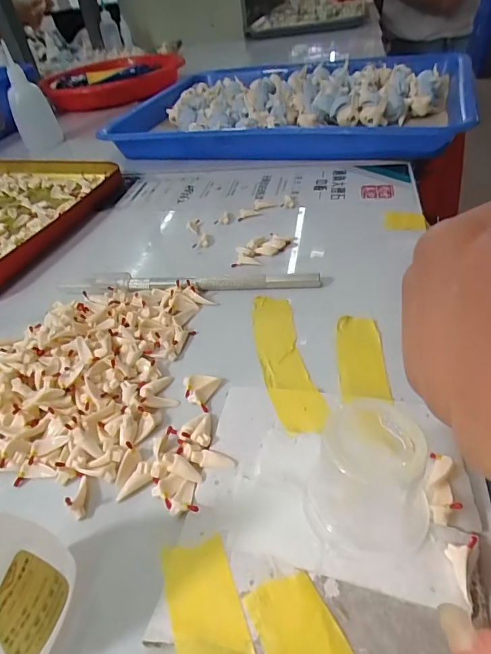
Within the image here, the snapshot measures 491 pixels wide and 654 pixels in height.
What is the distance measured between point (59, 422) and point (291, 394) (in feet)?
0.317

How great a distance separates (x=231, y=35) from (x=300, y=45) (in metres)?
0.165

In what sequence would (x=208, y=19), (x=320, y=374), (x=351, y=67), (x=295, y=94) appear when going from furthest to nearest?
(x=208, y=19), (x=351, y=67), (x=295, y=94), (x=320, y=374)

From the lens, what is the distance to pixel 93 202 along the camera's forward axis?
0.349 m

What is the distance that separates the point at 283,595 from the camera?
0.403ft

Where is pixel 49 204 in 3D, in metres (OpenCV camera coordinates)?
(-0.166, -0.104, 0.365)

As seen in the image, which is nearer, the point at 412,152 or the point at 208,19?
the point at 412,152

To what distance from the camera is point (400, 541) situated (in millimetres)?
128

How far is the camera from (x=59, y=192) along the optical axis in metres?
0.378

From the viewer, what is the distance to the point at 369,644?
0.113m

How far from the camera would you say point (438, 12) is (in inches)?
44.53

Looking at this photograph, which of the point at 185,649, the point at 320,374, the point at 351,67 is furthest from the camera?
the point at 351,67

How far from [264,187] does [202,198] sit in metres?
0.051

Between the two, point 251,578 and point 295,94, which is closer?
point 251,578

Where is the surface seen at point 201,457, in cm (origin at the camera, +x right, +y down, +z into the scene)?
(-1.6, 4.9, 16.1)

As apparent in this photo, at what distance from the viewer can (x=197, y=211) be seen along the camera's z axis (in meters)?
0.329

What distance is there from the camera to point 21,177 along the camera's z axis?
41.3cm

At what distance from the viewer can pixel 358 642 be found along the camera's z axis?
0.372 feet

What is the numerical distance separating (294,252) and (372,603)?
0.198 m

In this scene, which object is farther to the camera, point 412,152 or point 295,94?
point 295,94

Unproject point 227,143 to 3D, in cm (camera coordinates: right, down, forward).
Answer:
(-1.5, -15.8, 37.1)

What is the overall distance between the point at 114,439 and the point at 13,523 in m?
0.056

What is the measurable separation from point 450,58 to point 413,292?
508mm
